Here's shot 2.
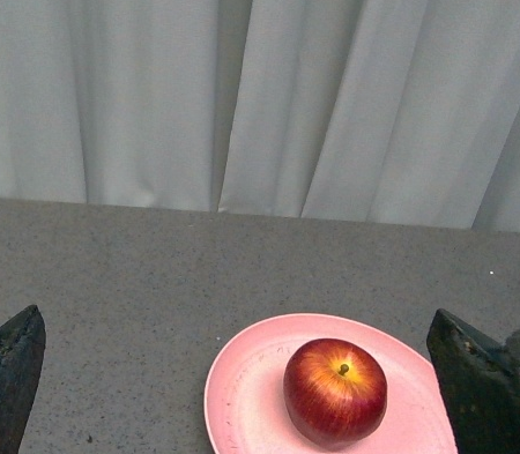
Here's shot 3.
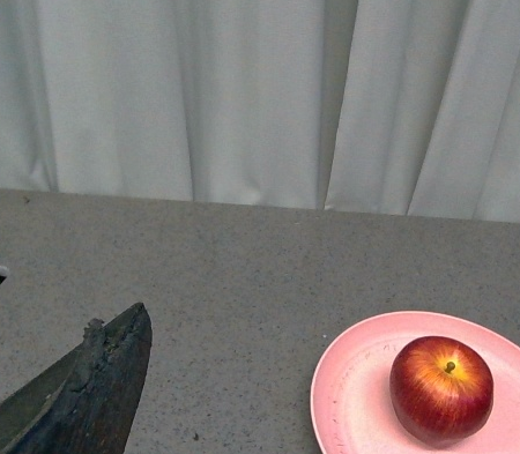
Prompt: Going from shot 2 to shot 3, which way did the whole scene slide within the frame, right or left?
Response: right

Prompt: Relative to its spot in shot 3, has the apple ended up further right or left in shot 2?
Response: left

